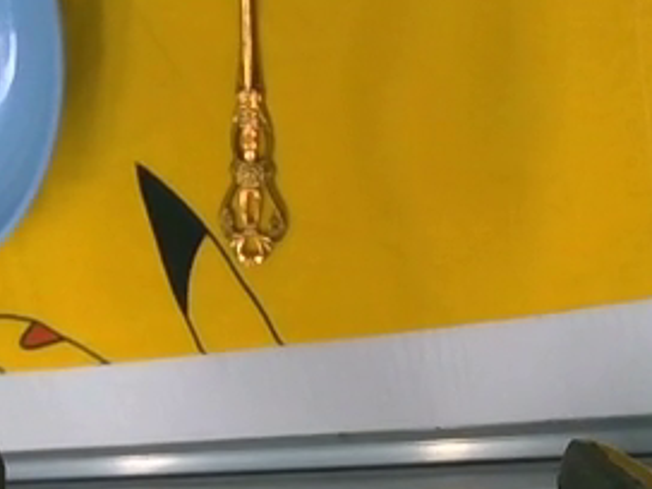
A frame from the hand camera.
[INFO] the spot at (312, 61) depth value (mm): 321
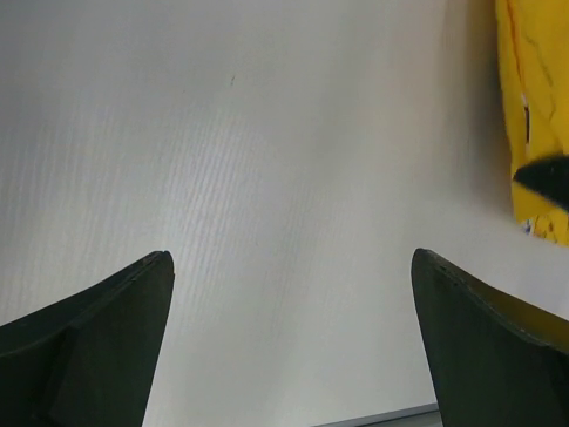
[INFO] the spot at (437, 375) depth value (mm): 123
